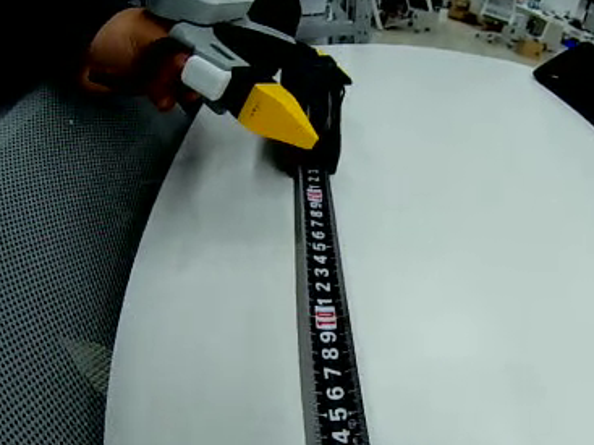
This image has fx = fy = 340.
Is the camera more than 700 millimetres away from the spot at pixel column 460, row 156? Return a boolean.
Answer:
False
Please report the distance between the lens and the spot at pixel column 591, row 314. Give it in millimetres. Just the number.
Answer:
153
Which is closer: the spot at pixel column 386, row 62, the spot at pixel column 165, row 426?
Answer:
spot at pixel column 165, row 426
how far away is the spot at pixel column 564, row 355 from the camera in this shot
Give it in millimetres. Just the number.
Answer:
139
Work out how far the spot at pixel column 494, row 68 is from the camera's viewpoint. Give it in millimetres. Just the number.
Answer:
465
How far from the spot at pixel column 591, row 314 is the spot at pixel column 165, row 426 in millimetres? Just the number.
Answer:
262
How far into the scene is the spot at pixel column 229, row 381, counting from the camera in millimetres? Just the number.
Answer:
158
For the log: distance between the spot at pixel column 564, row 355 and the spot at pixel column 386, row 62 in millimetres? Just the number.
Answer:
447
